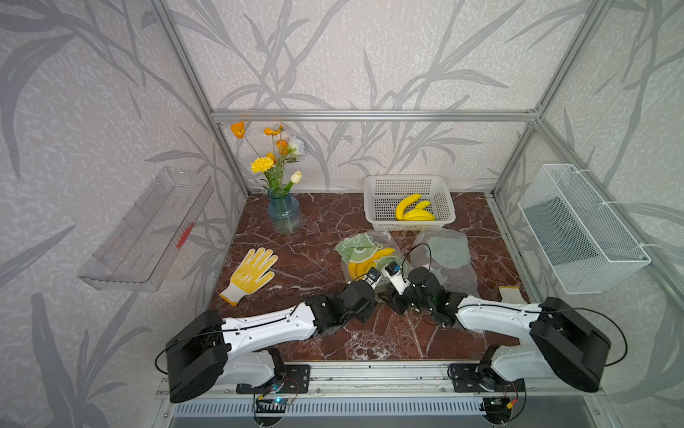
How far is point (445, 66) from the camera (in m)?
0.862
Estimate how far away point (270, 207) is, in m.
1.015
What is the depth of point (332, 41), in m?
0.800
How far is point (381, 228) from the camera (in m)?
1.032
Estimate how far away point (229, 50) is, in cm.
81.0
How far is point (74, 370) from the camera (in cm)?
52.8
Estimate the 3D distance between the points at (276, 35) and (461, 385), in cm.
115.3
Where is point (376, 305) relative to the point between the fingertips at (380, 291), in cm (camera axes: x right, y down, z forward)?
-2.1, -0.4, -13.5
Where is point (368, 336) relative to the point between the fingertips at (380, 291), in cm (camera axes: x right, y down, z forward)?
-3.9, 13.5, -2.4
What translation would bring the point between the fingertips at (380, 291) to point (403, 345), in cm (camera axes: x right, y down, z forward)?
6.7, 15.5, -4.1
